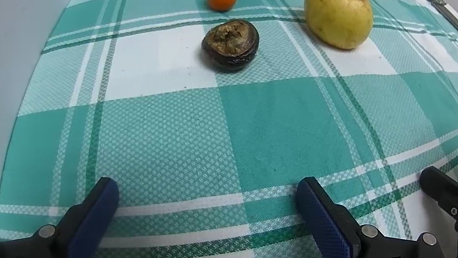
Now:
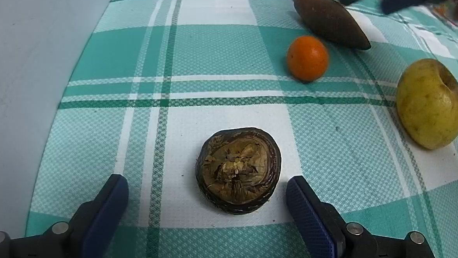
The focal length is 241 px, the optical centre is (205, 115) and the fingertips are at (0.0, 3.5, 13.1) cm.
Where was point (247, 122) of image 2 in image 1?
[172, 37]
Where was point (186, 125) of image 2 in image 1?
[128, 45]
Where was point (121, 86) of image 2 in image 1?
[86, 32]
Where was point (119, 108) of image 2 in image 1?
[84, 44]
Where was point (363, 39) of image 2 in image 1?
out of view
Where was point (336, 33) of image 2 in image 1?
out of view
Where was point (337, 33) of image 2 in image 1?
out of view
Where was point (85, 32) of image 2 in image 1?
[59, 9]
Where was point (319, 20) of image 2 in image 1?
out of view
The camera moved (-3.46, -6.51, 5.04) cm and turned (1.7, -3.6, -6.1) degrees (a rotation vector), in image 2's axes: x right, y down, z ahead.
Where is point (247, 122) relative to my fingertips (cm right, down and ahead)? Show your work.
In image 1: (172, 37)
Lens distortion: small
Corrected for the turn = (172, 37) rotated by (-1.7, 3.6, 6.1) degrees = (195, 43)
Shift in y = 43 - 122 = -79 px
Pixels from centre = 43 - 115 = -72 px
Depth = (focal length * move down - pixels from centre * move ahead) / shift = (241 * (-6.51) - (-72) * 5.04) / (-79) = (-1568.91 - (-362.88)) / (-79) = -1206.03 / (-79) = 15.3 cm
Right of the camera = (x - centre x) * depth / focal length = (247 - 205) * 15.3 / 241 = 2.7 cm
Down from the camera = (y - centre y) * depth / focal length = (122 - 115) * 15.3 / 241 = 0.4 cm
From the fingertips = (right, down, depth) - fingertips = (2.7, 0.4, 15.3) - (0.0, 3.5, 13.1) = (2.7, -3.1, 2.2) cm
Between the fingers? no
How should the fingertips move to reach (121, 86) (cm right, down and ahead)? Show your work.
In image 1: (86, 32)
Lens distortion: too large to triangulate
Depth by eye ≈ 16.4 cm
Right of the camera ≈ -6.0 cm
Down from the camera ≈ -2.1 cm
From the fingertips = (right, down, depth) - fingertips = (-6.0, -2.1, 16.4) - (0.0, 3.5, 13.1) = (-6.0, -5.6, 3.3) cm
Between the fingers? no
